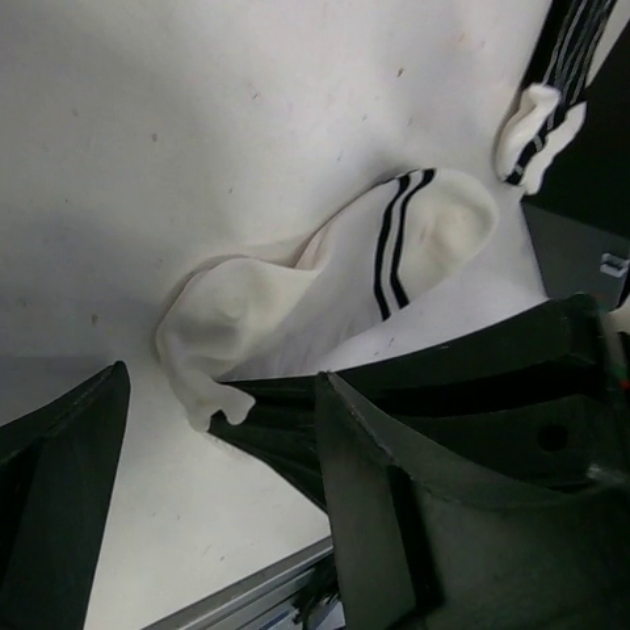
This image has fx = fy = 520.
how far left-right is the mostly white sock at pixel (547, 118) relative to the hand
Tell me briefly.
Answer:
Roughly 18.3 cm to the right for the mostly white sock at pixel (547, 118).
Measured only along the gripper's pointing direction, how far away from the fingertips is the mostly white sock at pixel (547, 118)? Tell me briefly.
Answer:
The mostly white sock at pixel (547, 118): 20.1 cm.
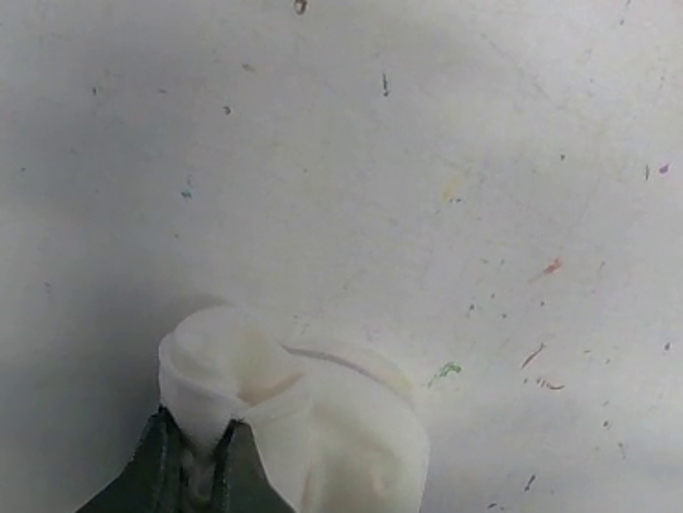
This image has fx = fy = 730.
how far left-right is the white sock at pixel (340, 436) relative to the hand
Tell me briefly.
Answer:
Roughly 3.1 cm to the right for the white sock at pixel (340, 436).
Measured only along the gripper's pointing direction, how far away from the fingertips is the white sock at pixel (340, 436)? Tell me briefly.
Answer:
The white sock at pixel (340, 436): 1.4 cm.
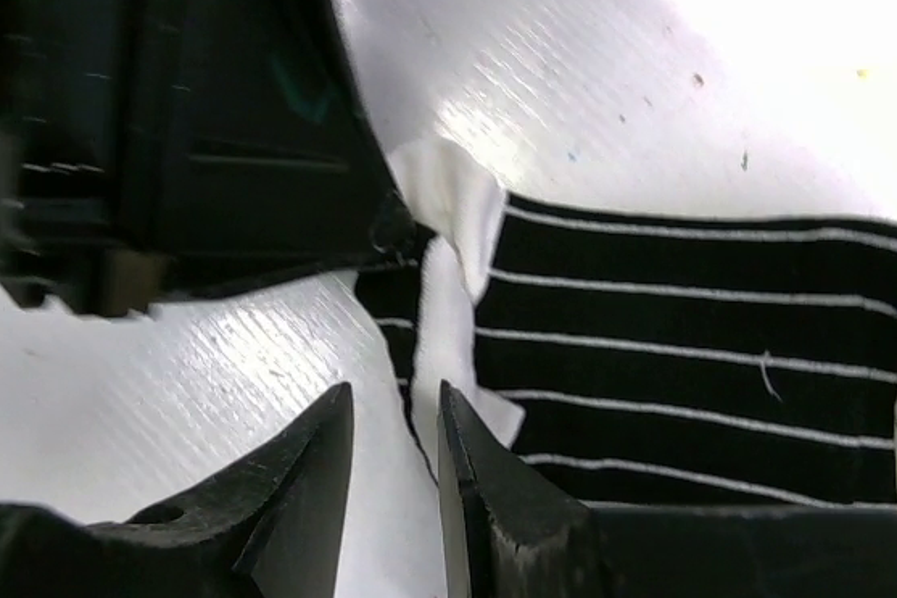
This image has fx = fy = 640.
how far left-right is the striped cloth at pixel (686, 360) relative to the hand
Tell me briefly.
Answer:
Roughly 8.0 cm to the right for the striped cloth at pixel (686, 360).
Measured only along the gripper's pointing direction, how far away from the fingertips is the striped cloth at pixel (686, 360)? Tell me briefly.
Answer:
The striped cloth at pixel (686, 360): 2.3 cm.
